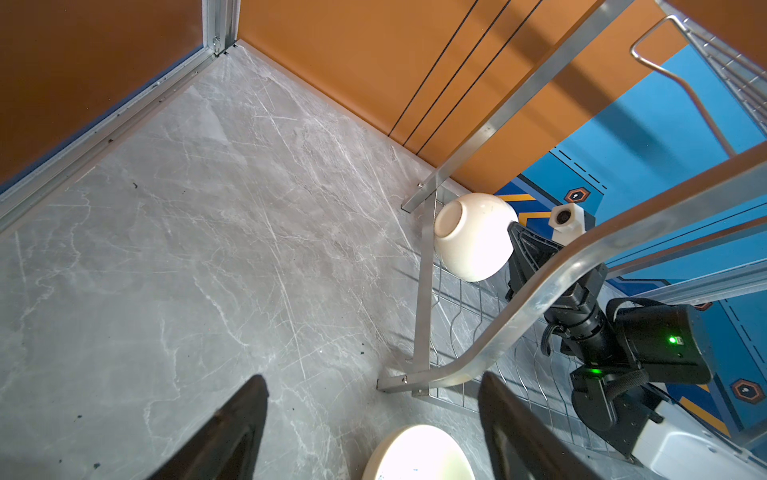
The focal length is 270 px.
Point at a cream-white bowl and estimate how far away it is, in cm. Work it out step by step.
Position in the image: (472, 242)
Endpoints: (434, 230), (511, 243)
Size in pixels = √((511 − 434)² + (243 − 230)²) = 78 px
Real size ≈ 9.6 cm
Distance from the camera = focal length × real size ÷ size in pixels = 270 × 9.6 ÷ 78 = 33.2 cm
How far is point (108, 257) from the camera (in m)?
0.24
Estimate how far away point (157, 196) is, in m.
0.28
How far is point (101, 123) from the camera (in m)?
0.32
